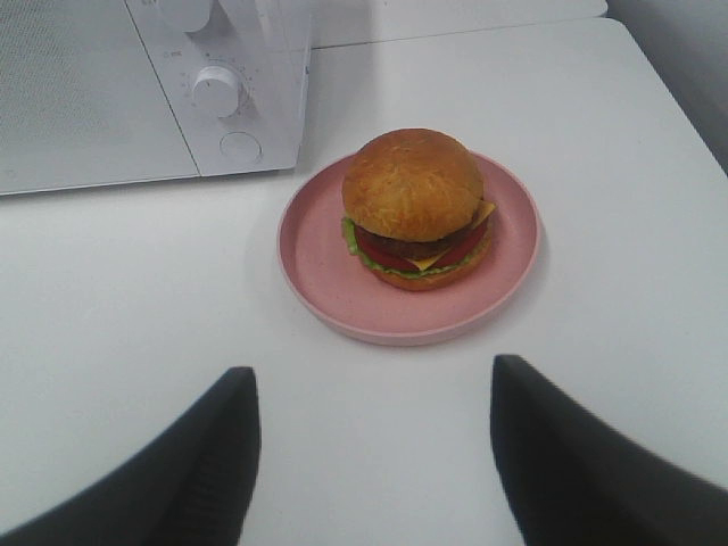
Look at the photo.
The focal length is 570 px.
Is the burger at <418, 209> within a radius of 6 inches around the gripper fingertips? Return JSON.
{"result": false}
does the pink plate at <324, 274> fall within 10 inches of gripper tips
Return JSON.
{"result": false}
